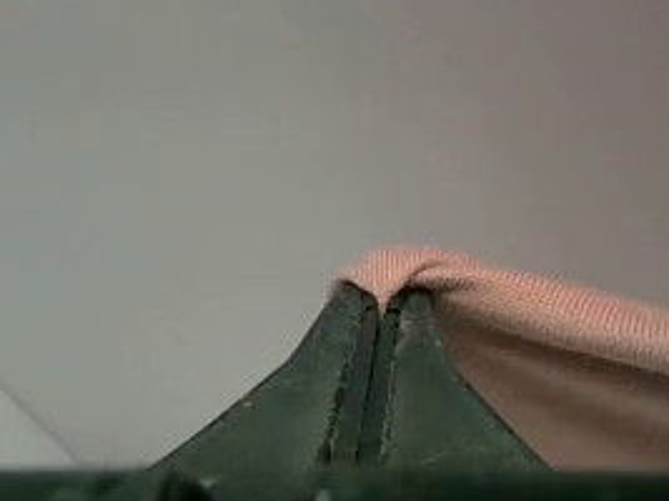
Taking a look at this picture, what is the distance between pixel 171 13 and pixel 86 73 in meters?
0.040

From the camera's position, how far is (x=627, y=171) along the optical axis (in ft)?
0.999

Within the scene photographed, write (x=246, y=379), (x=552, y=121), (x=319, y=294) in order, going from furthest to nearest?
(x=246, y=379)
(x=319, y=294)
(x=552, y=121)

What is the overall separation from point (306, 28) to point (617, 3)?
86 mm

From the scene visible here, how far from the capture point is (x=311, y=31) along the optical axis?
0.279 metres

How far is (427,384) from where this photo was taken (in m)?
0.102

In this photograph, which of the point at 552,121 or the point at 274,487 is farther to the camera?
the point at 552,121

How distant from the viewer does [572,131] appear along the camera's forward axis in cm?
29.4

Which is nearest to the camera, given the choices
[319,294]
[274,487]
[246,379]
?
[274,487]

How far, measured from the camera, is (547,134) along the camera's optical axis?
29.6cm

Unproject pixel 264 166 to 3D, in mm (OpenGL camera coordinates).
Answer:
(-22, 28, -327)

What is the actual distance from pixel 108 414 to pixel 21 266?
116 mm

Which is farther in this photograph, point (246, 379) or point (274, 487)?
point (246, 379)

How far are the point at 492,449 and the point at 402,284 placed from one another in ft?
0.191

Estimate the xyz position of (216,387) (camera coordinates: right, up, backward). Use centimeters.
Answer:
(-5.1, -6.0, -44.9)

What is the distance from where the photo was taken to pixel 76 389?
46.8cm

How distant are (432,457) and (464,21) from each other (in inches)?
7.98

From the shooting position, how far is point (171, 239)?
0.366 meters

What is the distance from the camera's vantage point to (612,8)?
25.6 centimetres

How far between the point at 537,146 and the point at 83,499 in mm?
279

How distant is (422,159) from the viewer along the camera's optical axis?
31.4 centimetres

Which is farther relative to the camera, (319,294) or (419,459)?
(319,294)

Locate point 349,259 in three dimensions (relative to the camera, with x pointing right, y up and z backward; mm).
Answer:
(6, -3, -359)
